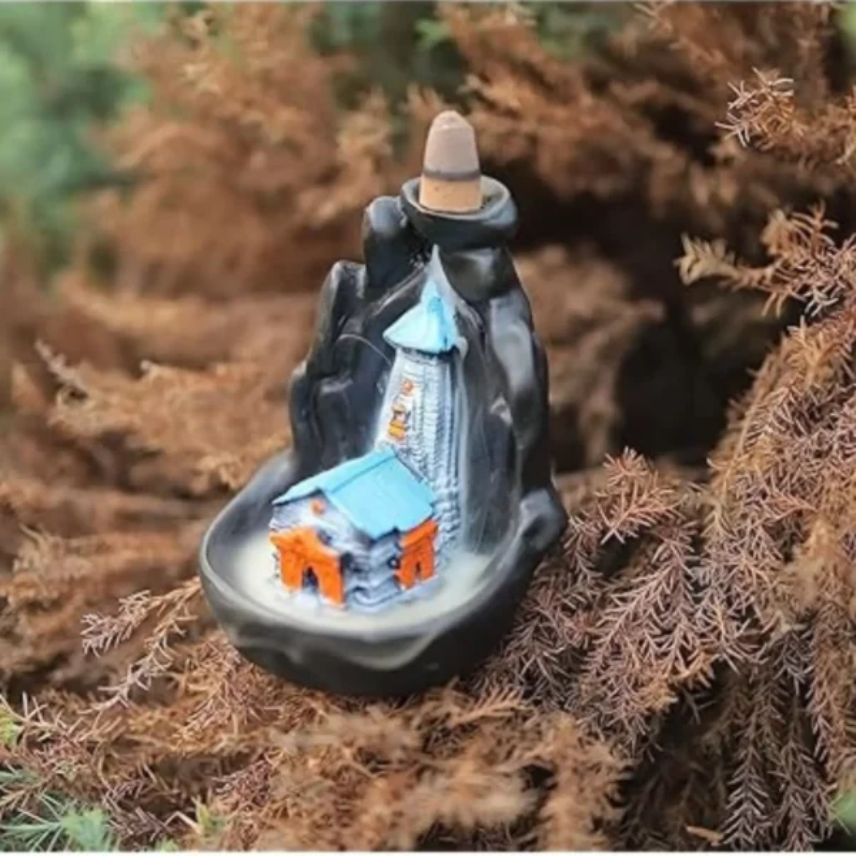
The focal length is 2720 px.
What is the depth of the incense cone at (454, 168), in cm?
58.6
